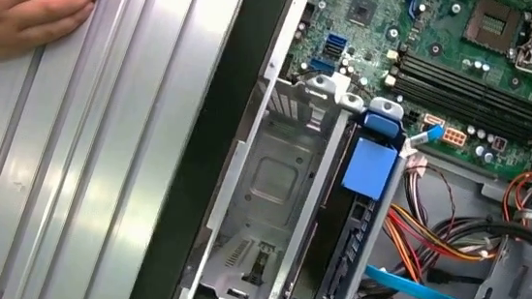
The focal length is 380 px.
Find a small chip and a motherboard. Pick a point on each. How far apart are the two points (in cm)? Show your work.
Small chip: at (361, 11), depth ≈ 32.7 cm
Motherboard: at (422, 19), depth ≈ 33.0 cm
Gap across the image ≈ 5.3 cm
Depth gap = 33.0 - 32.7 = 0.3 cm
Straight-line distance = √(gap across the image² + depth gap²) = √(5.3² + 0.3²) = 5.3 cm
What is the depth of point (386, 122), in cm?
18.5
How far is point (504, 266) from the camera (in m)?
0.293
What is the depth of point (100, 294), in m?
0.356
